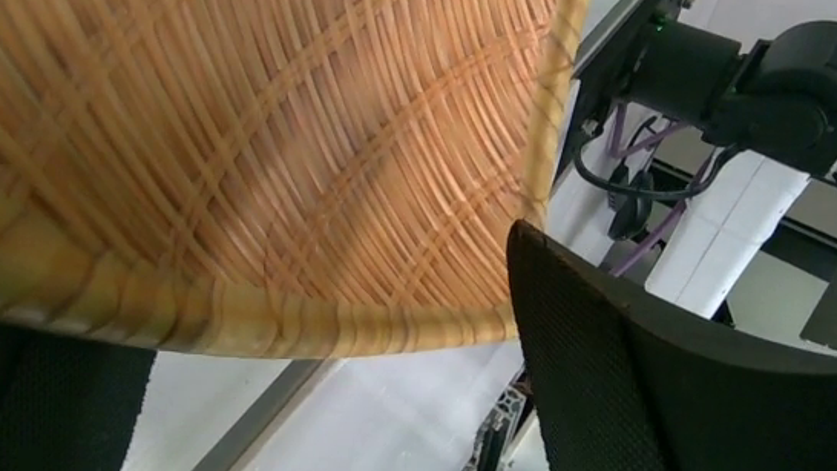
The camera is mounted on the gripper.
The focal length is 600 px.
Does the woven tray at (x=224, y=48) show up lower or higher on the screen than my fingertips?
higher
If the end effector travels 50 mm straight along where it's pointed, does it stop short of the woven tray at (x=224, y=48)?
no
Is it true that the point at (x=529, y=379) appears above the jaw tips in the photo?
no
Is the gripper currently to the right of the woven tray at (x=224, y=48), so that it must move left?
yes
